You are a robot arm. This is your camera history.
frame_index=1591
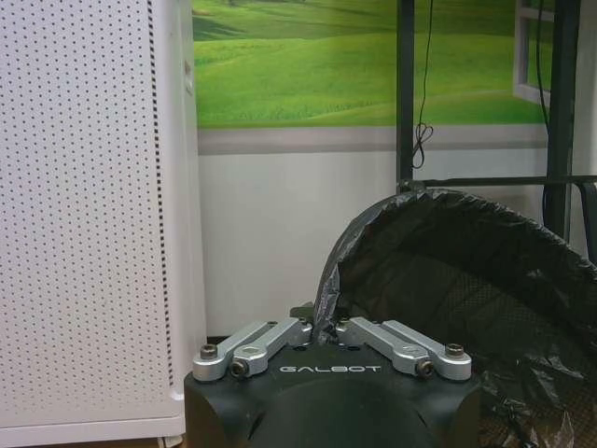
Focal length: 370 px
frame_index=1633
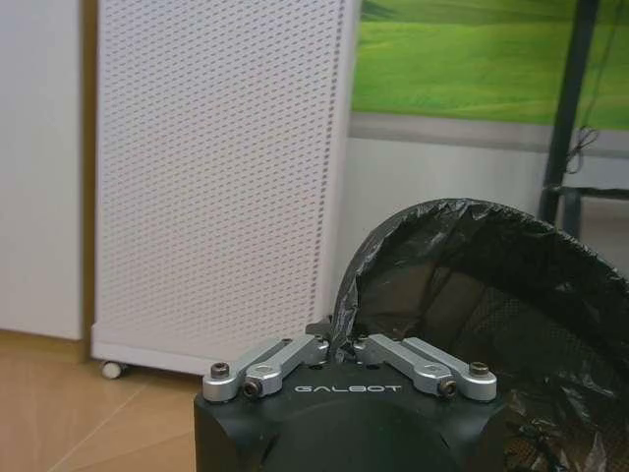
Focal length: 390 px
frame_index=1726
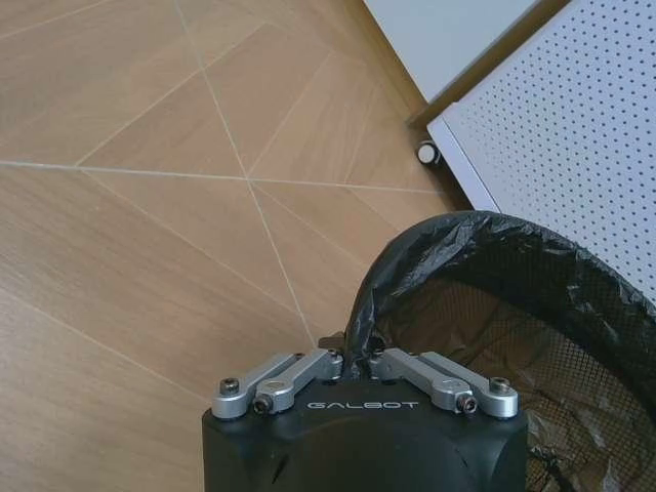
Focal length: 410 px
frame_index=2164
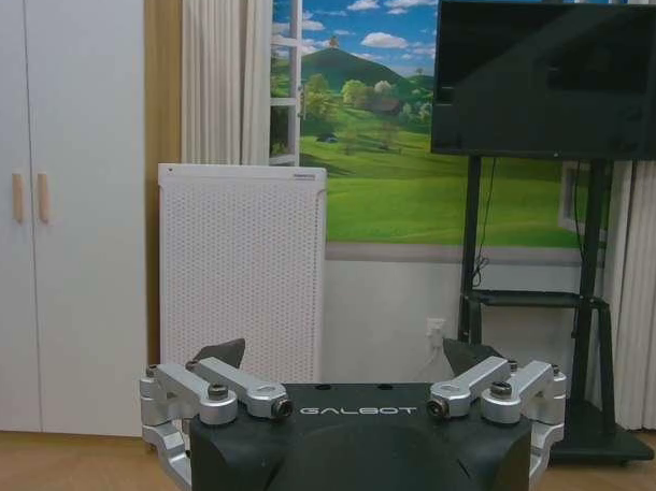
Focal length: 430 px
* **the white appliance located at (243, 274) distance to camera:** 56.5 inches
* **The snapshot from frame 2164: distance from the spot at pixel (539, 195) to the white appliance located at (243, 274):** 53.4 inches
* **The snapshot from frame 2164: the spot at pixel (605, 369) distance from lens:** 65.9 inches
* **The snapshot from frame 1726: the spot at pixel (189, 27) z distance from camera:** 25.2 inches
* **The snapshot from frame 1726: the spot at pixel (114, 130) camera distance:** 17.8 inches
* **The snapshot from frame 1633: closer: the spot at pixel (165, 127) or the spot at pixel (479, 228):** the spot at pixel (479, 228)
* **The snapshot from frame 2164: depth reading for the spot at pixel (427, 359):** 78.2 inches
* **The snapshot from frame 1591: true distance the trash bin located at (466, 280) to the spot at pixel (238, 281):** 42.1 inches
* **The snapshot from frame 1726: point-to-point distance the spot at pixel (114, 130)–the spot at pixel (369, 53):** 31.9 inches
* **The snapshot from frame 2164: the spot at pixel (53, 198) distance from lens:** 57.0 inches
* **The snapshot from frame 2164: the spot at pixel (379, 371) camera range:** 78.8 inches
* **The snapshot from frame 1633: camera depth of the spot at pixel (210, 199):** 33.8 inches
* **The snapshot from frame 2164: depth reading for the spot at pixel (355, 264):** 76.9 inches
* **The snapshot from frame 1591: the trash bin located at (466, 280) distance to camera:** 11.3 inches
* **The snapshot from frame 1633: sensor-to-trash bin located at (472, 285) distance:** 10.9 inches
